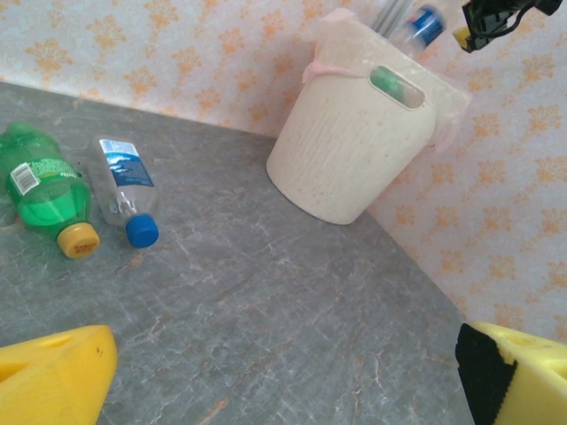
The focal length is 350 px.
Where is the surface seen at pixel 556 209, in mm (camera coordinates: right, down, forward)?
(489, -7, 608)

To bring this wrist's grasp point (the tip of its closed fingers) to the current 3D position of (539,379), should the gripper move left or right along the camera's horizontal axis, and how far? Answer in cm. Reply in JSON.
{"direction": "right", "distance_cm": 4.7}

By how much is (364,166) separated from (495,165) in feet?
0.98

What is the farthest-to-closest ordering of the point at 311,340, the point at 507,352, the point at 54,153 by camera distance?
the point at 311,340, the point at 54,153, the point at 507,352

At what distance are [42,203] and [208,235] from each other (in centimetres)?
19.5

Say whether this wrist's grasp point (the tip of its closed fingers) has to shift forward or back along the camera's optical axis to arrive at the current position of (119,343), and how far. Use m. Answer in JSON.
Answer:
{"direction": "forward", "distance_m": 0.198}

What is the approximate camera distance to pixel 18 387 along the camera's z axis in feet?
0.21

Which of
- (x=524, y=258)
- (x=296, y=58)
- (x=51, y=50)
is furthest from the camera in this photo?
(x=296, y=58)

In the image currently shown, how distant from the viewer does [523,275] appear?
643 millimetres

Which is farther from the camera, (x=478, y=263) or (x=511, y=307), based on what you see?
(x=478, y=263)

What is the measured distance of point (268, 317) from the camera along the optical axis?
400 mm

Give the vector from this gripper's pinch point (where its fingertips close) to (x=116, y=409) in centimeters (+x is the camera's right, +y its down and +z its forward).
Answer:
(-12.1, 11.0, 16.1)

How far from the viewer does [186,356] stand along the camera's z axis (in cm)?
31.4

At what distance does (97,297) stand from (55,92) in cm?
38.1

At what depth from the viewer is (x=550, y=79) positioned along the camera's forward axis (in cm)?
61.5

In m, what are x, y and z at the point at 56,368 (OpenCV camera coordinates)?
(-0.047, 0.033, 0.073)

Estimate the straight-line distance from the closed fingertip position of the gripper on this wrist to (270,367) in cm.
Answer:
28.3

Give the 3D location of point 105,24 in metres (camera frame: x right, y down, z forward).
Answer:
(-0.271, -0.296, 0.540)

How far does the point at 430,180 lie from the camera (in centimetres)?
76.7

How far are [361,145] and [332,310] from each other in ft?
0.86

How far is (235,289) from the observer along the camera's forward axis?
1.334ft

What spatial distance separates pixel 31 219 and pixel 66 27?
1.200ft

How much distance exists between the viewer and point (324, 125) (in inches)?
22.41

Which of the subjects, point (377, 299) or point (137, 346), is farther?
point (377, 299)

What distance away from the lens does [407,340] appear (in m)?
0.50

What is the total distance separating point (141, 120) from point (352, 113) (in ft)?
1.16

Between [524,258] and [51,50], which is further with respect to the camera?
[524,258]
